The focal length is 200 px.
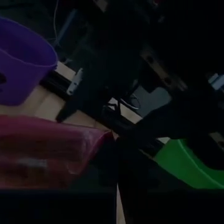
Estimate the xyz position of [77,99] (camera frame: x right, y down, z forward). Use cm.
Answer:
(-2.2, -0.8, 12.5)

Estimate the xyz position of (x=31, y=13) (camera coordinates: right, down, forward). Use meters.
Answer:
(-1.286, -1.572, 3.133)

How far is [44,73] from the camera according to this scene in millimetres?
381

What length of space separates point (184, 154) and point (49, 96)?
337 mm

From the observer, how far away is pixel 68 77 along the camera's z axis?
0.62m

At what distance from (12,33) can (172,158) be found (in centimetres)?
42.7

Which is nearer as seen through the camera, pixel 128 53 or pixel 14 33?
pixel 128 53

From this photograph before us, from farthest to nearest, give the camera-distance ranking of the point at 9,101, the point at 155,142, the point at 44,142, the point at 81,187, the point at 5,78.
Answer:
the point at 155,142
the point at 9,101
the point at 5,78
the point at 44,142
the point at 81,187

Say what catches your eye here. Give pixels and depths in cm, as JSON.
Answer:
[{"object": "wrapper", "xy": [30, 152], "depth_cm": 12.0}]

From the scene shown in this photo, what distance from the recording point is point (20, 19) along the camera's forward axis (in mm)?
2747

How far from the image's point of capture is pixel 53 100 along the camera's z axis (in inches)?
19.42

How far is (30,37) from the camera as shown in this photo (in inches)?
16.56

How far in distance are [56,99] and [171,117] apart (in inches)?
15.96

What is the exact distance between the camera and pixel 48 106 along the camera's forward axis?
0.47 metres

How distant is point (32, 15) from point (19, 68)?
10.819 ft

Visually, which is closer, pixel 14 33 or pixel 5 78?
pixel 5 78

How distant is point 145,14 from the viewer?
0.442 ft

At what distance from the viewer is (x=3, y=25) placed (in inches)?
15.11
